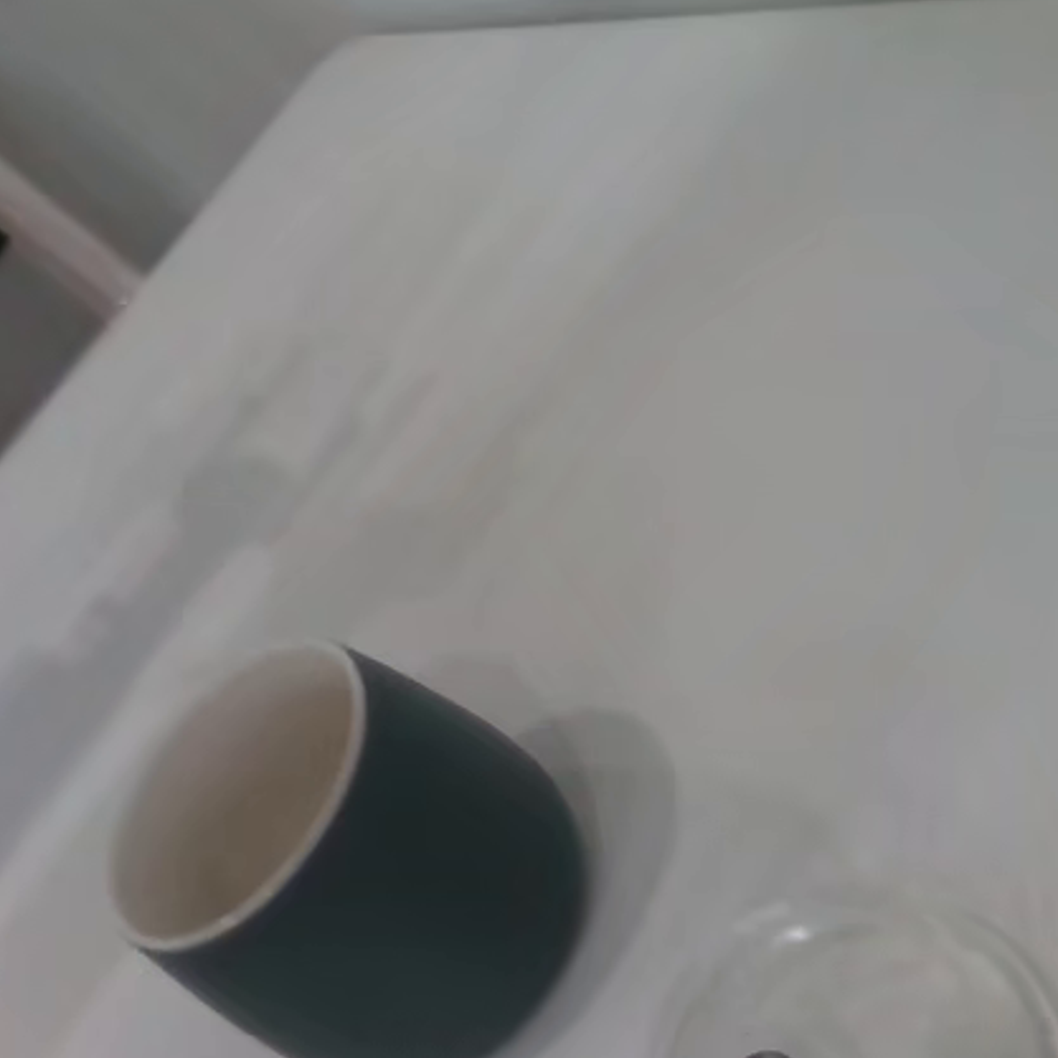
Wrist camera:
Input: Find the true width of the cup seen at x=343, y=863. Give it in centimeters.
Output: 10.8
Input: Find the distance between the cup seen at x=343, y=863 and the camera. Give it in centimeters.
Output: 31.5
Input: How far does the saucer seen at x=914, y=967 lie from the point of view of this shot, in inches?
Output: 12.1
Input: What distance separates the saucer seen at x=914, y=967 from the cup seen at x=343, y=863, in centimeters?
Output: 11.6
